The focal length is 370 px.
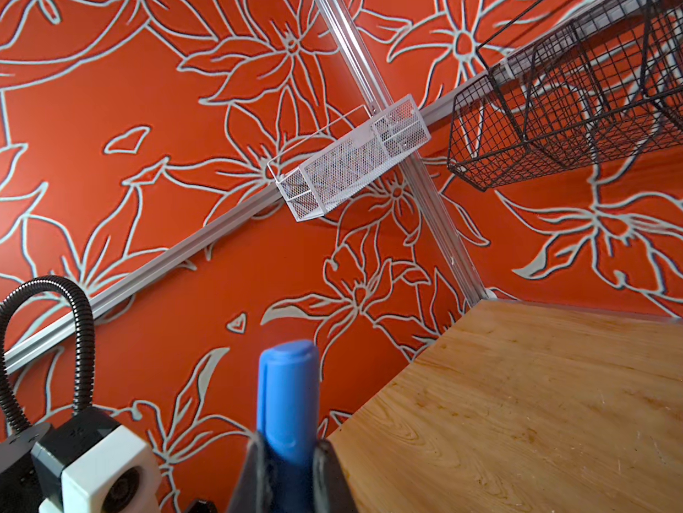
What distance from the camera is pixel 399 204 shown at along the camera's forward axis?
850 mm

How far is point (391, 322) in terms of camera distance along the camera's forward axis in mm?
834

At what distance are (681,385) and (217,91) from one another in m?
0.786

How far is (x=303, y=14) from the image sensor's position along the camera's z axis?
760 millimetres

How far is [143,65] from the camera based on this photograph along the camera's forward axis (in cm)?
62.2

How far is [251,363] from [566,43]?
25.84 inches

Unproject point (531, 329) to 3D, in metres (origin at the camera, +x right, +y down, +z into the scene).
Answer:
(0.324, 0.118, 0.698)

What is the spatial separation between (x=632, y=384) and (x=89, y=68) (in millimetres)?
918

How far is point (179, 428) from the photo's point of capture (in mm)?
639

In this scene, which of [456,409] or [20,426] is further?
[456,409]

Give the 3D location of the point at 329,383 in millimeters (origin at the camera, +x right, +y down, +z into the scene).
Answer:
(-31, 243, 767)

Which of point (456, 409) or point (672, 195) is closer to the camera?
point (672, 195)

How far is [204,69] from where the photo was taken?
0.670 m

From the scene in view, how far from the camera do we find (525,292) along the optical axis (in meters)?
0.801

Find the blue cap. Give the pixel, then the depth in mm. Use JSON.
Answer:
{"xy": [288, 386], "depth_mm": 82}

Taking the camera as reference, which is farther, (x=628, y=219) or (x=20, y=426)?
(x=628, y=219)

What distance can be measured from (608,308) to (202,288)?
0.690m

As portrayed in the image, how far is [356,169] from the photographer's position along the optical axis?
64.9cm
